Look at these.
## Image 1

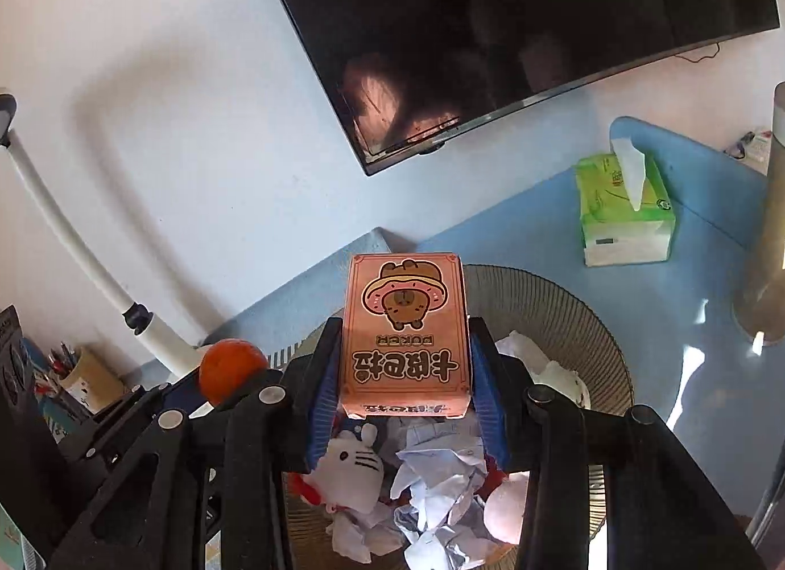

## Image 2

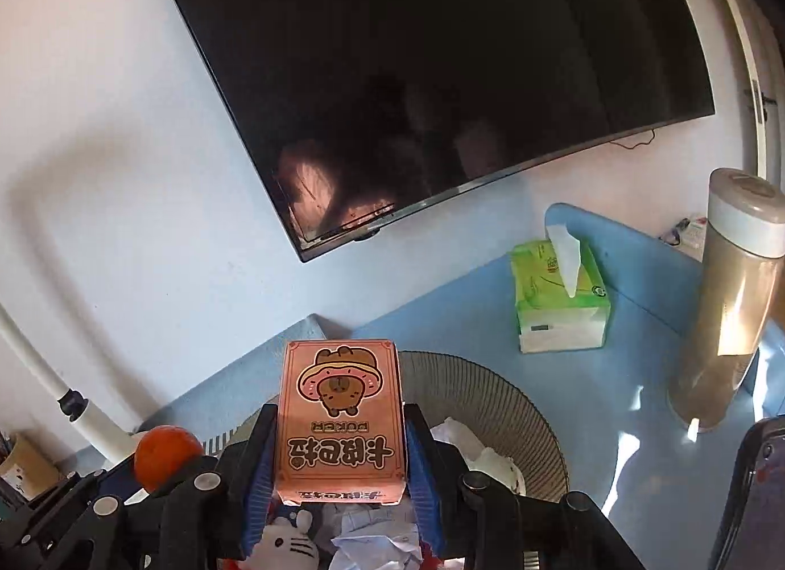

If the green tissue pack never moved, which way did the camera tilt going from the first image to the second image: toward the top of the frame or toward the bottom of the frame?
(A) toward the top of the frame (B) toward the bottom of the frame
A
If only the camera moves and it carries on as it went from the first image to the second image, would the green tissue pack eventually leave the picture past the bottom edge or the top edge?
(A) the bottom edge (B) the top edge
A
